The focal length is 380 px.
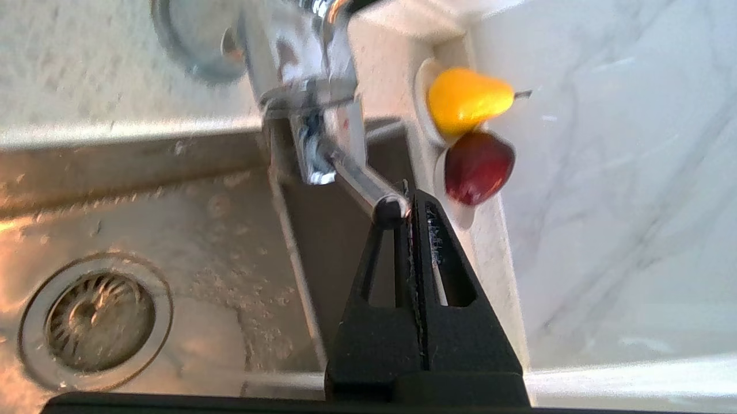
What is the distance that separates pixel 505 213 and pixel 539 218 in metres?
0.043

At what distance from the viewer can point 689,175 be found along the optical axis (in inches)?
15.59

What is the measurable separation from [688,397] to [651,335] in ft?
0.268

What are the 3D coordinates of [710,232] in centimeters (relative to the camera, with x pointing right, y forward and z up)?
(36.9, 39.8, -2.2)

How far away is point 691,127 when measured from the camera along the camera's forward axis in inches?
15.25

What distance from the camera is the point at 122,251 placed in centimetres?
32.2

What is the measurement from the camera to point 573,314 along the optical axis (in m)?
0.486

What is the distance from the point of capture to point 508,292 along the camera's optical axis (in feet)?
1.688

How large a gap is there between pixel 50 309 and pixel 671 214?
1.963 feet

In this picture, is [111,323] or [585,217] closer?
[111,323]

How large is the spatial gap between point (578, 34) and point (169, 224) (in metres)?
0.489

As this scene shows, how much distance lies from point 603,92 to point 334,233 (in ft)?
1.171

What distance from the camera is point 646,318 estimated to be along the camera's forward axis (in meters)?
0.445

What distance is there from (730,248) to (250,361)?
536 mm

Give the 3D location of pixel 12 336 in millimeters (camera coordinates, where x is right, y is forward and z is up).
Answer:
(-249, 257, -87)

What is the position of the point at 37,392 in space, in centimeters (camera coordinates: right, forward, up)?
(-23.9, 26.4, -13.0)

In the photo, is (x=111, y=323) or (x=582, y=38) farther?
(x=582, y=38)

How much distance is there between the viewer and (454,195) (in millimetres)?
433

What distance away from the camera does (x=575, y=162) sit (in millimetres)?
449

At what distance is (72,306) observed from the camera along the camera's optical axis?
0.944 feet
